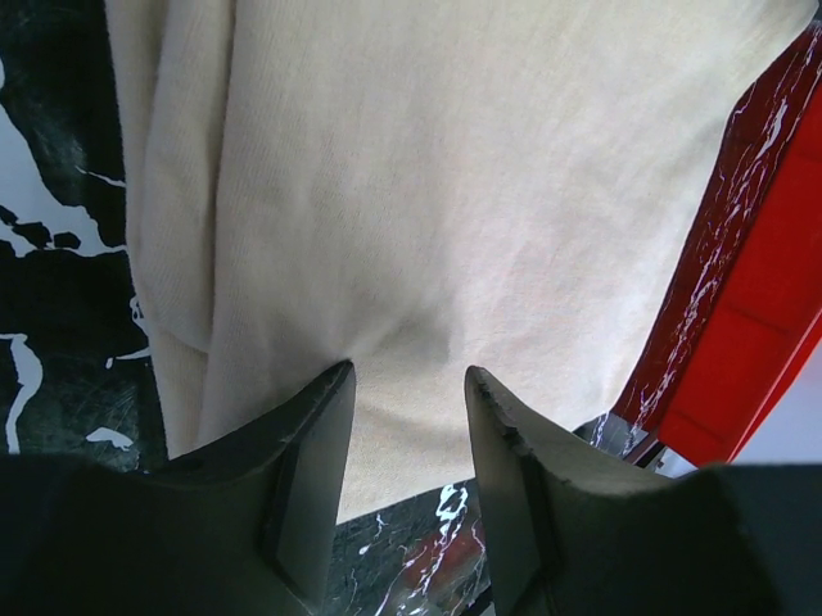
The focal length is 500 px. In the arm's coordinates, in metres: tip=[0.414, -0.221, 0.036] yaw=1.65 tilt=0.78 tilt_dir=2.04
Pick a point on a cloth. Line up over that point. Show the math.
Cloth: pixel (418, 189)
Where the gripper would land: (404, 376)
Error right in the picture ≈ 0.004 m
Error up in the picture ≈ 0.056 m
Picture right, in the arm's axes = (cos(yaw), sin(yaw)) = (cos(1.65), sin(1.65)) = (-0.079, 0.997)
Picture up, in the arm's axes = (-sin(yaw), cos(yaw)) = (-0.997, -0.079)
Move = error right × picture right + error up × picture up = 0.004 × (-0.079, 0.997) + 0.056 × (-0.997, -0.079) = (-0.056, 0.000) m
Target = tip + move = (0.414, -0.221) + (-0.056, 0.000) = (0.358, -0.221) m
Distance to move = √((-0.056)² + 0.000²) = 0.056 m
Lined up already (within 0.02 m)? 0.056 ≥ 0.02, so no
